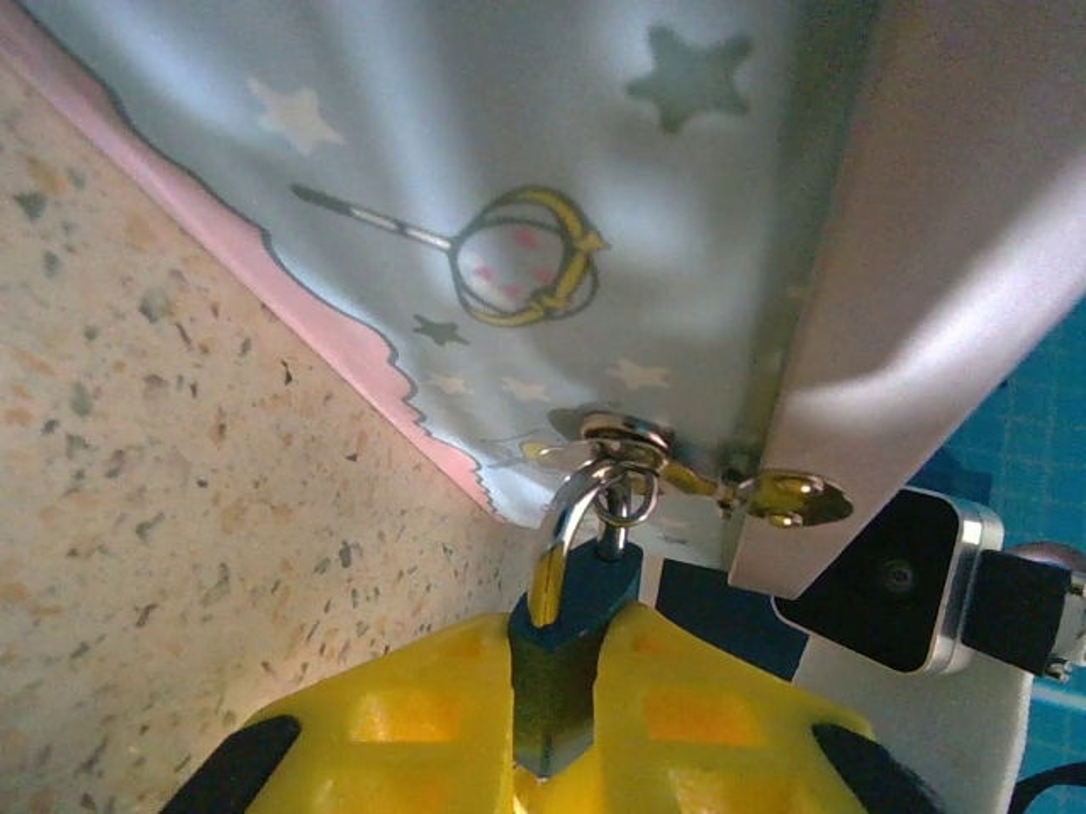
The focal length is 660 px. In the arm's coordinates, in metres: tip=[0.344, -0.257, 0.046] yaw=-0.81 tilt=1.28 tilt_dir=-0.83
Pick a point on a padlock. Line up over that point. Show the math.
Padlock: pixel (582, 585)
Going straight down, the gripper lands at: (329, 592)
Error right in the image ≈ 0.004 m
Error up in the image ≈ 0.010 m
Image right, in the arm's axes = (cos(yaw), sin(yaw)) = (cos(-0.81), sin(-0.81)) = (0.689, -0.724)
Image up, in the arm's axes = (-sin(yaw), cos(yaw)) = (0.724, 0.689)
Move = error right × image right + error up × image up = 0.004 × (0.689, -0.724) + 0.010 × (0.724, 0.689) = (0.010, 0.004) m
Goal = tip + move = (0.344, -0.257) + (0.010, 0.004) = (0.354, -0.253) m
Length of the move = √(0.010² + 0.004²) = 0.011 m
Lined up before the move (within 0.02 m)? 0.011 < 0.02, so yes
